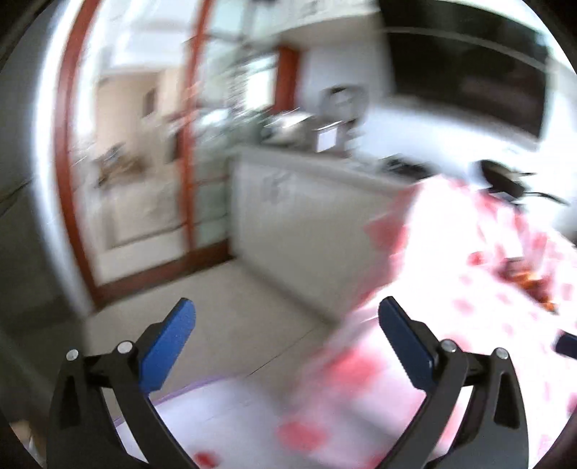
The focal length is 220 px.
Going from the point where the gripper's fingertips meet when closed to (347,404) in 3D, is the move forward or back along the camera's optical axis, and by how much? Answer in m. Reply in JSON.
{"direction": "forward", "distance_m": 0.041}

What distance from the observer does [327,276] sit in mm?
1003

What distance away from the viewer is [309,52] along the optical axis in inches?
47.59

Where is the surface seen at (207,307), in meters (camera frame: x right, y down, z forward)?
(-0.451, 0.394, 1.140)

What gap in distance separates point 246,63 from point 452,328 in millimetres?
1732

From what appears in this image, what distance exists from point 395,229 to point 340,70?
1359 millimetres

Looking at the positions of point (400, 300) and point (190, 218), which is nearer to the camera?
point (400, 300)

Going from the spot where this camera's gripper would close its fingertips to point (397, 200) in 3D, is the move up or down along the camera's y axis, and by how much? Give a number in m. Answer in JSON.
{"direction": "up", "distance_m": 0.105}

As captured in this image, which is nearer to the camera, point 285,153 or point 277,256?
point 285,153

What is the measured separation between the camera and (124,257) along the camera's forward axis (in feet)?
3.947

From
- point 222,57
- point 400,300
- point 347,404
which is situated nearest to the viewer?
point 347,404

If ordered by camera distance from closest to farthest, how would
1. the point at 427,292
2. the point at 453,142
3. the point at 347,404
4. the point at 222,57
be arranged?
the point at 347,404
the point at 427,292
the point at 453,142
the point at 222,57

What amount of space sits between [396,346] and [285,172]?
3.224ft

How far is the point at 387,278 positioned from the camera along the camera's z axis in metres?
0.300

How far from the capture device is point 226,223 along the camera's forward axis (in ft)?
5.203

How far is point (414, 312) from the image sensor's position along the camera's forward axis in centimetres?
28.9

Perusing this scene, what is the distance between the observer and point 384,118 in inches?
41.83

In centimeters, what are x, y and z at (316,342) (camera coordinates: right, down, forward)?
(13.8, 51.6, 99.4)

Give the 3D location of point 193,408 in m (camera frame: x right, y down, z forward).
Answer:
(-0.165, 0.296, 0.273)

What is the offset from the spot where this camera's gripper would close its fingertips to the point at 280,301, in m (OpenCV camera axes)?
(-0.041, 0.338, 1.119)

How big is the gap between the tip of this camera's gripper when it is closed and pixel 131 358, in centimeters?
9.4

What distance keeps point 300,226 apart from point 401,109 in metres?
0.886

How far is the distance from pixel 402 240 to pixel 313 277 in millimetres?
783

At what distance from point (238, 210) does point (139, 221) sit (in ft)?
2.219

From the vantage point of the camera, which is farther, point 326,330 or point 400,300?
point 326,330

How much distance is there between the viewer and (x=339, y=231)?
89.0 centimetres

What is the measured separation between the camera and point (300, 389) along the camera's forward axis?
213mm
